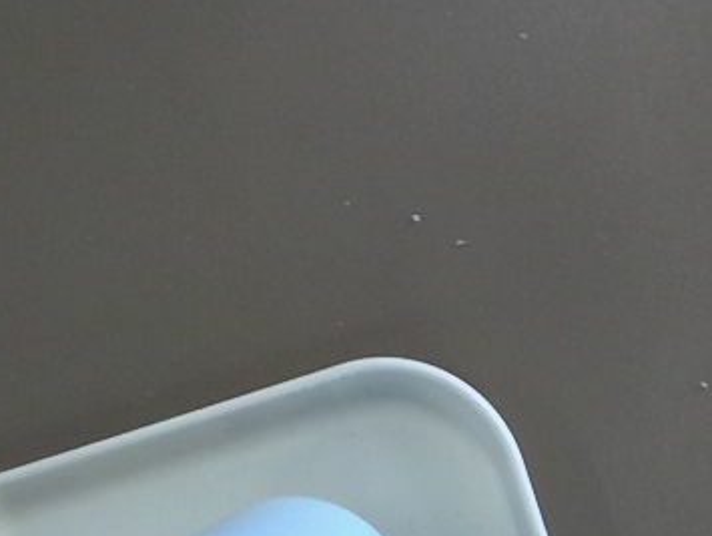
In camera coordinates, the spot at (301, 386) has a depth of 0.235m.
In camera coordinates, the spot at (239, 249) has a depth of 0.247m.
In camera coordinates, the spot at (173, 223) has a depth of 0.250m.
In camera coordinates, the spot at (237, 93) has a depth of 0.250m.
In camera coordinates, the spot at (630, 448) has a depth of 0.230m.
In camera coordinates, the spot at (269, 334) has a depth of 0.244m.
